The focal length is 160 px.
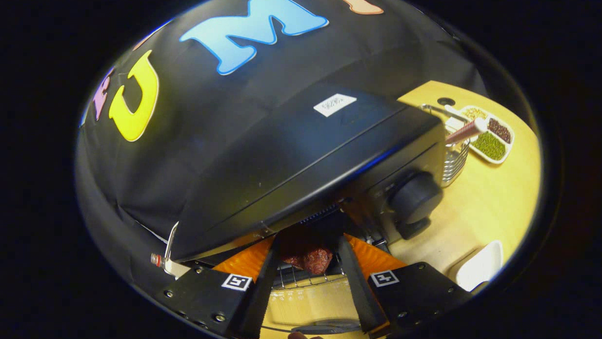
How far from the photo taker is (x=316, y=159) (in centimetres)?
8.3

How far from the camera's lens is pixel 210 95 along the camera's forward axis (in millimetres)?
304

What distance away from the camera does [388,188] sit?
0.073 m

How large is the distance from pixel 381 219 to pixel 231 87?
411 mm

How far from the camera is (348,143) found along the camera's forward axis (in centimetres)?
7.8

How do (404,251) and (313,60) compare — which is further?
(313,60)

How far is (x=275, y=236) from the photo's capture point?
13.8 centimetres

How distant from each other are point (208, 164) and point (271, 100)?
0.270 meters

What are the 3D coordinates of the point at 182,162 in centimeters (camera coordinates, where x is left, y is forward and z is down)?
(36.4, 37.6, -2.6)

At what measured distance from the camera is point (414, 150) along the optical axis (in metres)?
0.058

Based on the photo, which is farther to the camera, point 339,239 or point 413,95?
point 413,95

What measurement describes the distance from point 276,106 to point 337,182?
1.132ft

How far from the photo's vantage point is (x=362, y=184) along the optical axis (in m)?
0.066

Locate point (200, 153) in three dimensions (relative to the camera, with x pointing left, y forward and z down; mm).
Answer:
(286, 376, -54)

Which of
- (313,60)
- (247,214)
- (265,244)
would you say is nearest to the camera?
(247,214)

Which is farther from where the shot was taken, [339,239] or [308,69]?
[308,69]

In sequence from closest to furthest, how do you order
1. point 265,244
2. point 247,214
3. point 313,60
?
point 247,214 < point 265,244 < point 313,60

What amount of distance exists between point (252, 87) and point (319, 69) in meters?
0.169

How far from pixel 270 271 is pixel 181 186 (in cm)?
49.5

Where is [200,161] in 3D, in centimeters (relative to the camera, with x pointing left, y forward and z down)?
(29.6, 38.9, -2.7)

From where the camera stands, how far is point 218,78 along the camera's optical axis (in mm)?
286

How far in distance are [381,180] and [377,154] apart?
1.6 cm

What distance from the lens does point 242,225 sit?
82 mm
